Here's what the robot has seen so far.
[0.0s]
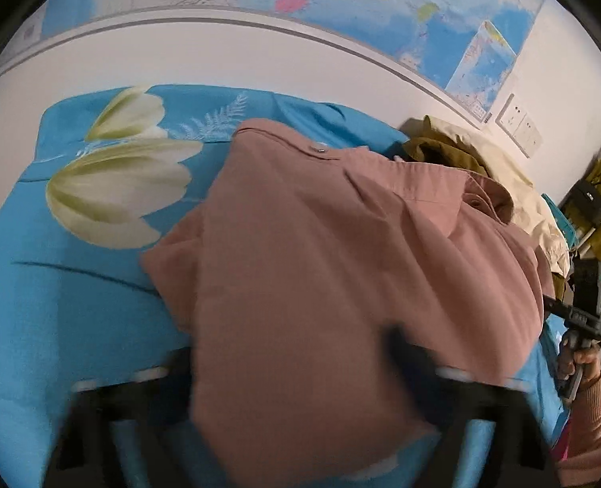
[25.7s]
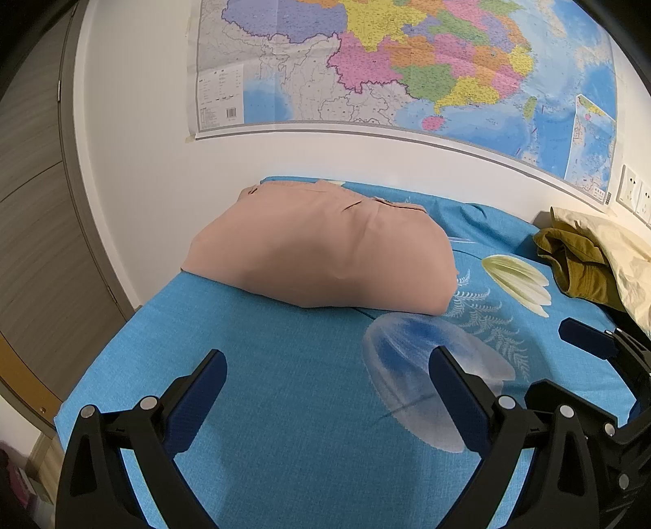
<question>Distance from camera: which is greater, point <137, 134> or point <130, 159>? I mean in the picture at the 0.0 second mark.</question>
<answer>Point <137, 134>.</answer>
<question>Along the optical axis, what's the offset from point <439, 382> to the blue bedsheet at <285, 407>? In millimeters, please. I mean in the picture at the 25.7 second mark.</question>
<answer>66 millimetres.</answer>
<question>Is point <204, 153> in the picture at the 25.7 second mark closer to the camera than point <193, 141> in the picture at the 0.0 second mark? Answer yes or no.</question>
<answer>No.</answer>
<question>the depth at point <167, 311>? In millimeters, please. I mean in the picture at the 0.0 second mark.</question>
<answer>115 millimetres.</answer>
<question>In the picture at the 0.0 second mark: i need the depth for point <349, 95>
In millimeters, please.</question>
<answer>304 millimetres.</answer>
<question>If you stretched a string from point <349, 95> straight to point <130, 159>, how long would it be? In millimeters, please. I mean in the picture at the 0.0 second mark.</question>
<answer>294 millimetres.</answer>
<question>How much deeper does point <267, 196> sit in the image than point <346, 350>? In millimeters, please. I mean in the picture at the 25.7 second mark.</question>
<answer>181 millimetres.</answer>
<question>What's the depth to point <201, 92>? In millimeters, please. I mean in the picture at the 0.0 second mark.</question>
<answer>244 millimetres.</answer>
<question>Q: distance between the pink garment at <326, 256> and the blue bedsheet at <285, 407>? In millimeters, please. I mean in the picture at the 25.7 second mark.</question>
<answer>151 millimetres.</answer>
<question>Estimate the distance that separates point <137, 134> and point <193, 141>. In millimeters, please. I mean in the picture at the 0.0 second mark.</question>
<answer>97 millimetres.</answer>
